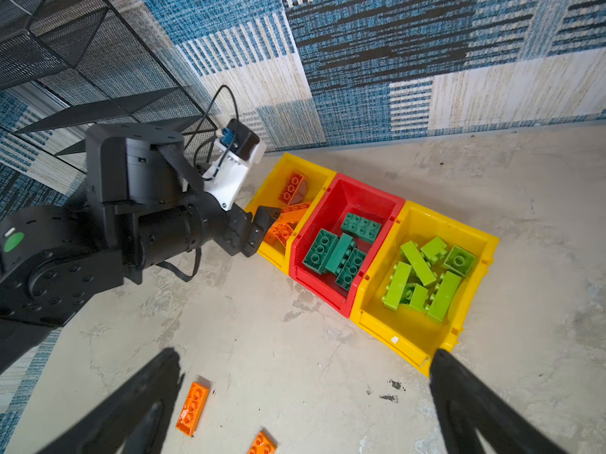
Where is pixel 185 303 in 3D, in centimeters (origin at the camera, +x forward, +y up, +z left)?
(52.2, -14.4, 23.7)

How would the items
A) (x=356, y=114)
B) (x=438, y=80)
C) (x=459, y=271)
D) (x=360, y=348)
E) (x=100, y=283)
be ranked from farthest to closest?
(x=356, y=114) > (x=438, y=80) > (x=360, y=348) > (x=459, y=271) > (x=100, y=283)

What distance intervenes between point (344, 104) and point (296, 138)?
0.457 feet

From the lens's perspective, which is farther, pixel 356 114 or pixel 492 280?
pixel 356 114

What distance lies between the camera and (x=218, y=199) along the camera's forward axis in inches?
12.08

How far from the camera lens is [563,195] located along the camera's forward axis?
37.6 centimetres

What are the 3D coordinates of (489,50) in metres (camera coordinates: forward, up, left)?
(0.367, 0.240, -0.272)

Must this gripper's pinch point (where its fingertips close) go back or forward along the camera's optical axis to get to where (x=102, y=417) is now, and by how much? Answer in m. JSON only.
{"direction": "back", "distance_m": 0.030}

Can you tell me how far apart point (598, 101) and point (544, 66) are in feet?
0.39

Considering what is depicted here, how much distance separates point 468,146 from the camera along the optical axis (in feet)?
1.49

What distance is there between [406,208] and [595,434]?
0.996 feet

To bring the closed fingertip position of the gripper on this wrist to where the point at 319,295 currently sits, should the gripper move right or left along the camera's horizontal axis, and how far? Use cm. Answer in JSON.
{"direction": "right", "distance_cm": 2.6}

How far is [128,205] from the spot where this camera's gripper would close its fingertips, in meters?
0.20

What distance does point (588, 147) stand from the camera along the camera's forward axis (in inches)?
15.37

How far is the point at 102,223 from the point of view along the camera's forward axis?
20.6cm

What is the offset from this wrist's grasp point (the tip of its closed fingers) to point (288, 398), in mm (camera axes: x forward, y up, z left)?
(296, -194, 21)

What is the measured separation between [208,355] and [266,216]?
0.29 meters

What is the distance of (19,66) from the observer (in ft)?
1.13

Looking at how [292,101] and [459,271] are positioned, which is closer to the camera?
[459,271]

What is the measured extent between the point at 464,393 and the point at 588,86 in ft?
1.80

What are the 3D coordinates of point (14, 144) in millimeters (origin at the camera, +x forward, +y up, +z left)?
(582, 176, 654)

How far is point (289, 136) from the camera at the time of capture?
1.935ft

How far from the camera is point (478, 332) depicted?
346mm

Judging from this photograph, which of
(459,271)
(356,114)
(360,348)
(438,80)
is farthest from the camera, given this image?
(356,114)

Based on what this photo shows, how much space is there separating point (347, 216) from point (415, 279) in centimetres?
14.3

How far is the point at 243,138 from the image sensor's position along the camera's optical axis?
0.29 m

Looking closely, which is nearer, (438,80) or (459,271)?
(459,271)
